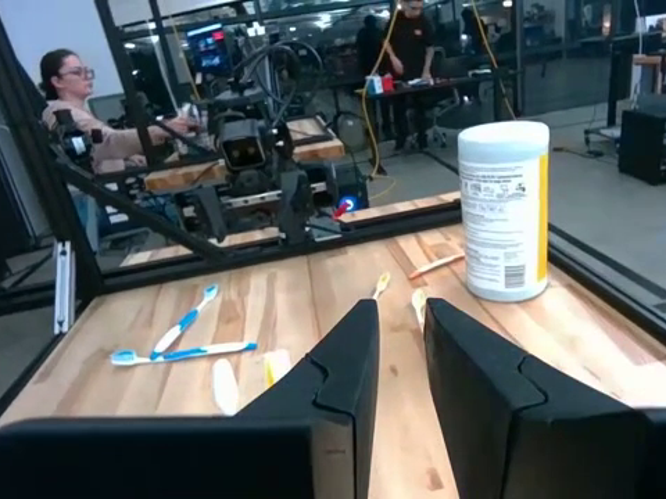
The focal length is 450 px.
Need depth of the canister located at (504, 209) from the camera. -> 52.1 cm
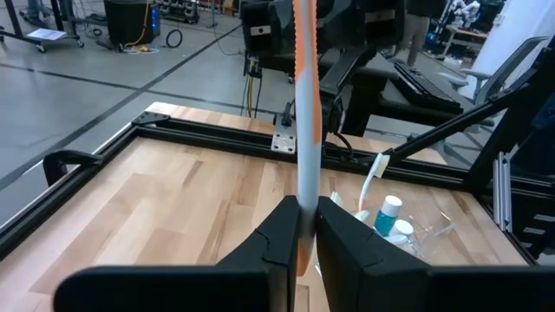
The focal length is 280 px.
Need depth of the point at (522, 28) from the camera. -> 296.6 cm
